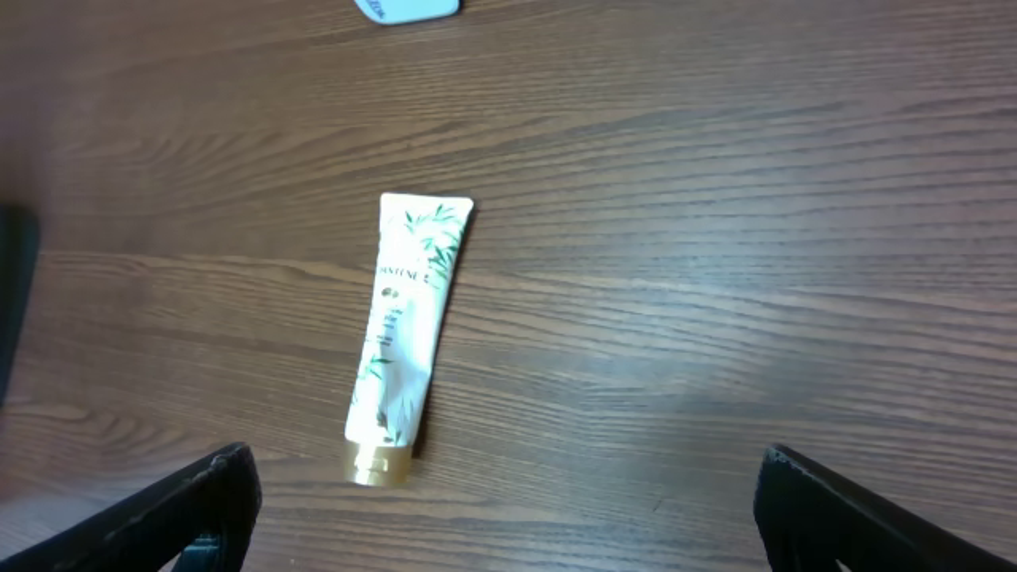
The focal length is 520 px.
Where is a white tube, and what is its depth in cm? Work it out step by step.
Position in the image: (421, 220)
Endpoints: (382, 485), (428, 197)
Size in the image = √((428 - 382)² + (485 - 197)²) = 292 px
Actual size ≈ 20.9 cm
Depth = focal length · actual size / size in the image = 520 · 20.9 / 292 = 37.2 cm
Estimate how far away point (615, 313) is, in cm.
35.4
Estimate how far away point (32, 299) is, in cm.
57.2
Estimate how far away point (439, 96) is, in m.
0.424
